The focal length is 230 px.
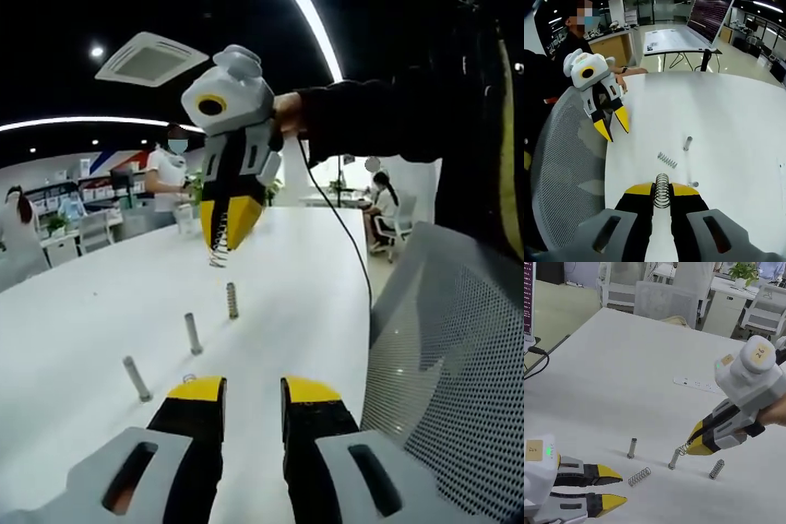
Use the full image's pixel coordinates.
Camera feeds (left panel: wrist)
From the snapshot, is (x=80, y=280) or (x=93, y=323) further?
(x=80, y=280)

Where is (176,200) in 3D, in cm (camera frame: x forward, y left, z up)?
(152.8, 60.9, 44.3)

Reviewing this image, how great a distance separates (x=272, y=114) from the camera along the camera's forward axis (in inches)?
8.04

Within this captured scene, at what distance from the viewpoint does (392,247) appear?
3.29 meters

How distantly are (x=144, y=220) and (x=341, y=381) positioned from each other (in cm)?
326.5

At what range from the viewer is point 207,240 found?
8.54 inches

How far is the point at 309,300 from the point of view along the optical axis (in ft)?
1.34

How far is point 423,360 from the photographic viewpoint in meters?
0.17

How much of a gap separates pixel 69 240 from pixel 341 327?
3087 mm

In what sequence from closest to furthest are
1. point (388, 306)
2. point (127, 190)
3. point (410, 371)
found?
point (410, 371) < point (388, 306) < point (127, 190)

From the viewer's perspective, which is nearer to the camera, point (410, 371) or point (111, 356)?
point (410, 371)

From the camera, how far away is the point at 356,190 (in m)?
3.53

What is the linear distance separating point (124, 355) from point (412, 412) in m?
0.35

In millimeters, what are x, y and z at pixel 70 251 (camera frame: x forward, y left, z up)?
(2113, 2347, 153)

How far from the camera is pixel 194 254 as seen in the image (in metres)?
0.73

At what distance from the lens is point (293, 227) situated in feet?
3.62

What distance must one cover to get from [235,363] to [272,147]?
0.25m
